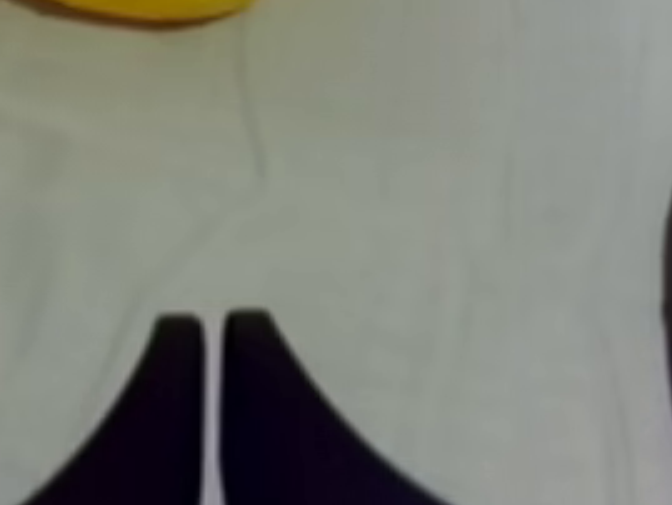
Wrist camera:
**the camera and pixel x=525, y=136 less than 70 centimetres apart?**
Yes.

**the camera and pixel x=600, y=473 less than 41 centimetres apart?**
Yes.

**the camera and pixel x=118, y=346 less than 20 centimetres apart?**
No.

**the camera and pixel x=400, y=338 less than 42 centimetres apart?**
Yes.

